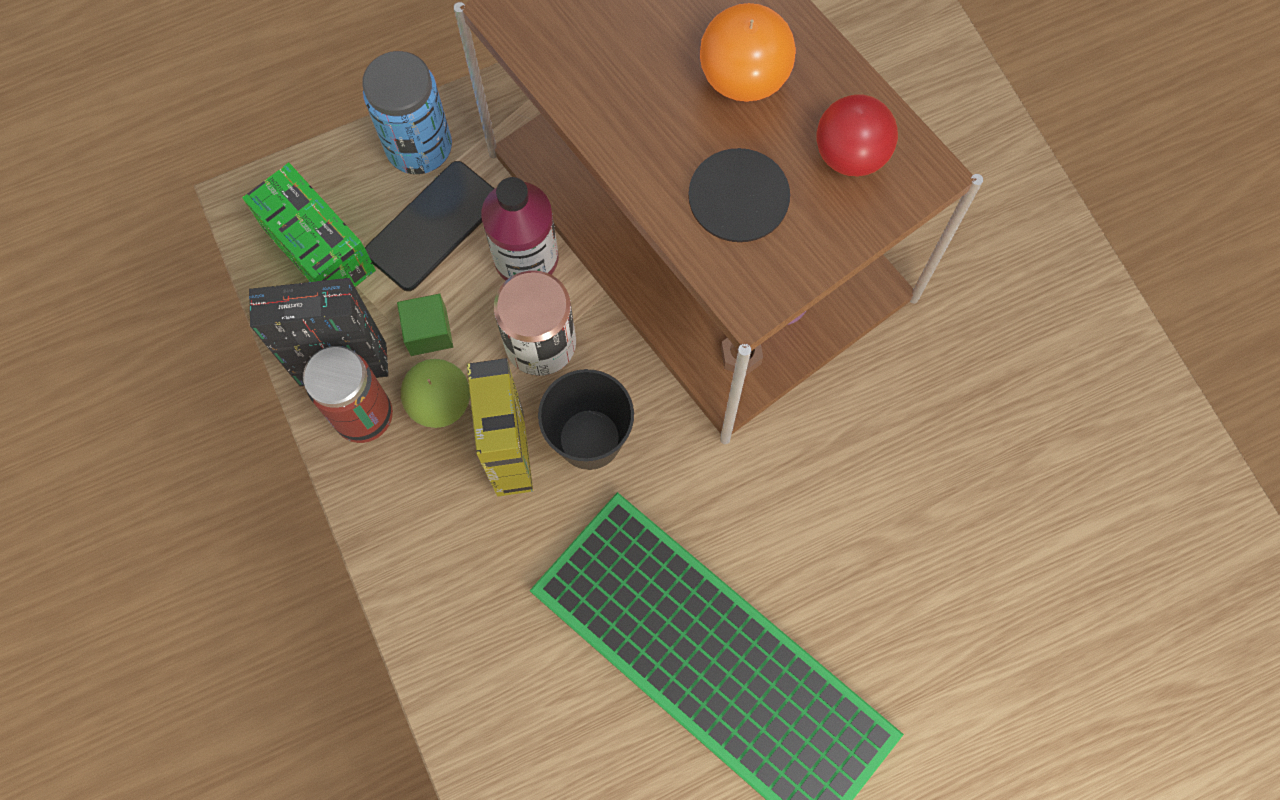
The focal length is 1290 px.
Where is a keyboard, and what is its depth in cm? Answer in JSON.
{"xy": [714, 661], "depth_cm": 123.5}
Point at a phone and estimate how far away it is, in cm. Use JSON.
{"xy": [430, 226], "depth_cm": 137.8}
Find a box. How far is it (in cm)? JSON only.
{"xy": [308, 228], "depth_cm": 130.3}
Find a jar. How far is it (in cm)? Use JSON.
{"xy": [348, 394], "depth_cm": 119.1}
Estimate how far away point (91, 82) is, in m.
2.241
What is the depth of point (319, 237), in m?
1.300
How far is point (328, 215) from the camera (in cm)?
130.7
